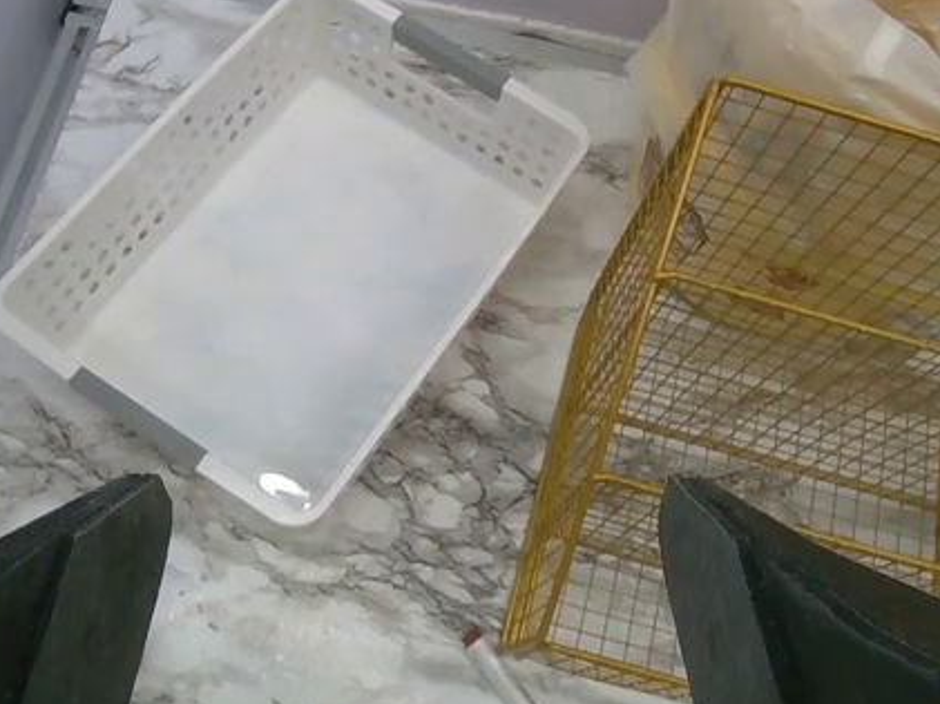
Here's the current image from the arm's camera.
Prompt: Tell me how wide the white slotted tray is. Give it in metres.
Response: 0.213 m

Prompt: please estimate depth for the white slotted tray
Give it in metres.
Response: 0.553 m

